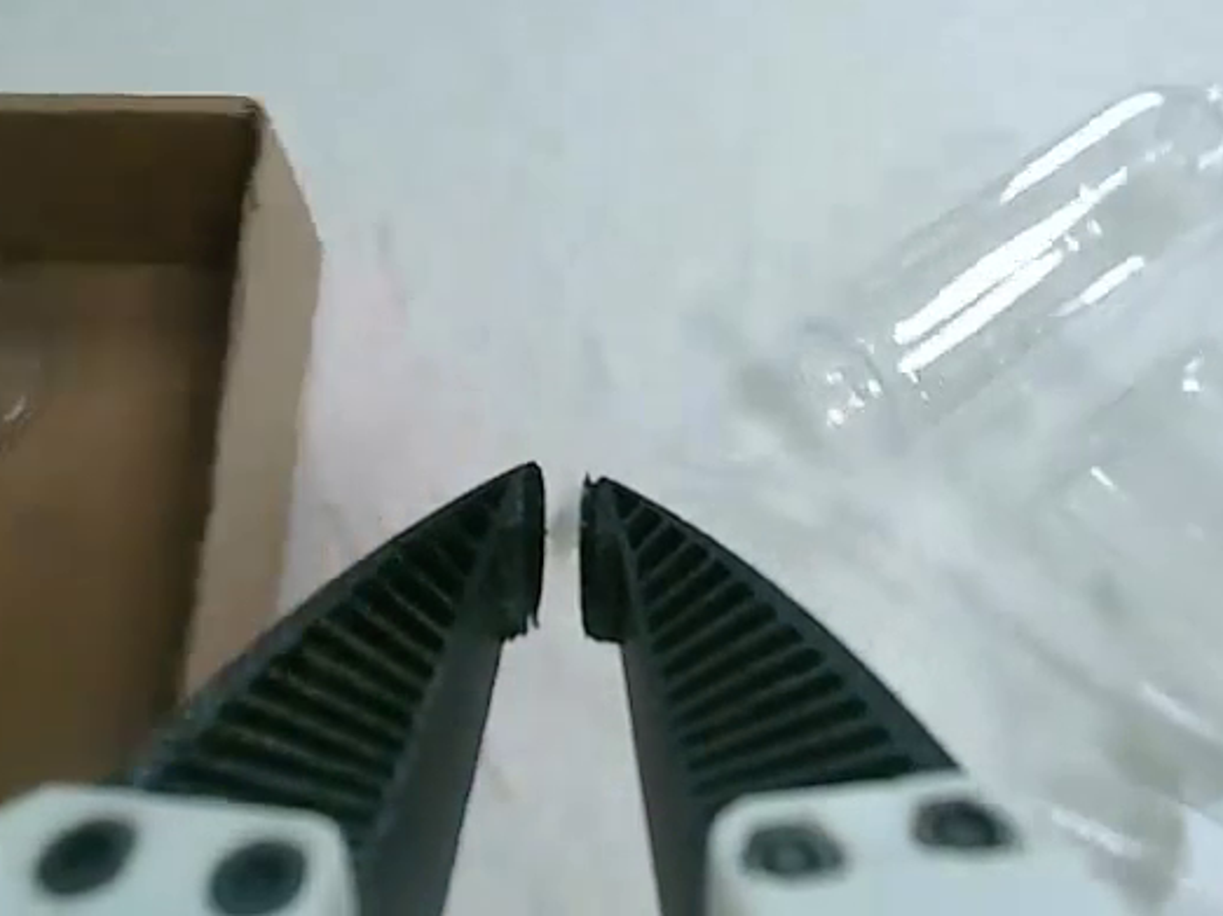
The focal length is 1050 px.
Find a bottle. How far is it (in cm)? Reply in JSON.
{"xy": [1151, 179], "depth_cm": 24.7}
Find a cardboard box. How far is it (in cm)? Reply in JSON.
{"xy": [57, 582], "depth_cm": 20.5}
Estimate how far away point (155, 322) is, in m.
0.23
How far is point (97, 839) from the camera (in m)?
0.07
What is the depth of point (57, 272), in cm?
22.9
